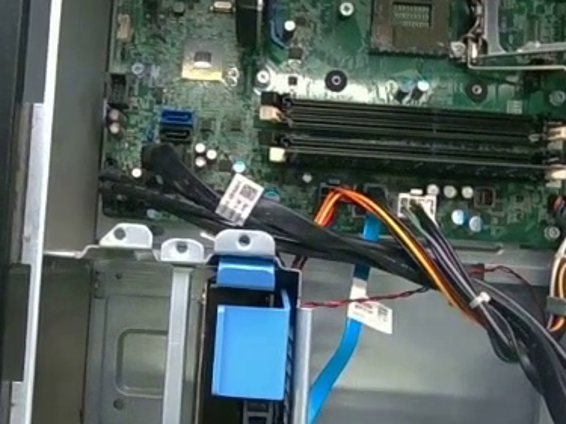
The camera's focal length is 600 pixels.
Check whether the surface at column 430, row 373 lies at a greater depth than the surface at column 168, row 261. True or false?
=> true
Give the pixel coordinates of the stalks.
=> This photo doesn't show any stalks.
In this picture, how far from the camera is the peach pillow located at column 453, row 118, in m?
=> There isn't a peach pillow in this view.
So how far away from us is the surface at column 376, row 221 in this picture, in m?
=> 0.283 meters
